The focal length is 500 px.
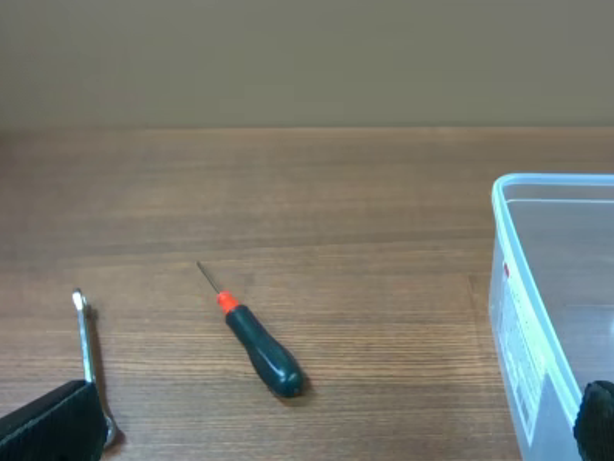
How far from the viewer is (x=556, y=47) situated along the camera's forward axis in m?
0.543

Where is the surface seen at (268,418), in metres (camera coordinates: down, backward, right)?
(0.106, -0.284, -0.021)

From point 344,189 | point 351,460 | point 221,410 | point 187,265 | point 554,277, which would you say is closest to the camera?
point 351,460

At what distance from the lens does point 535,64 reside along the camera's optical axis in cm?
55.7

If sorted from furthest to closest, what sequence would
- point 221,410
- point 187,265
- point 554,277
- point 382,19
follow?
point 382,19 → point 187,265 → point 554,277 → point 221,410

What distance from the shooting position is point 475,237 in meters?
0.413

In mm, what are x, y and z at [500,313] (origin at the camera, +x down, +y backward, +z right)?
(49, -288, 114)

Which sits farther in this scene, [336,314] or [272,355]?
[336,314]

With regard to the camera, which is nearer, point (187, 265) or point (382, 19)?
point (187, 265)

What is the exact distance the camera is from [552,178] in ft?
0.940

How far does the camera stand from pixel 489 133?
0.580 m

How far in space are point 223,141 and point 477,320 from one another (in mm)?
375

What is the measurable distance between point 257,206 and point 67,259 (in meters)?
0.164

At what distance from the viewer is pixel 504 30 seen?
0.539 m

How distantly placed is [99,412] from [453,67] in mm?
560

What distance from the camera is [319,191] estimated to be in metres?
0.491

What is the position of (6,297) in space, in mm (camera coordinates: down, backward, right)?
(50, -387, -221)

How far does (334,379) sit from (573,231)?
0.173m

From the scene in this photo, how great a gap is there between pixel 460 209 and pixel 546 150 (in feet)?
0.549

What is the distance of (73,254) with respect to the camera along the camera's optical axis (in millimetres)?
427

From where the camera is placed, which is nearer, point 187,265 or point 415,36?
point 187,265

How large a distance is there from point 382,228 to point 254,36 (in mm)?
286

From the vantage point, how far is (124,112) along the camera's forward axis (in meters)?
0.637
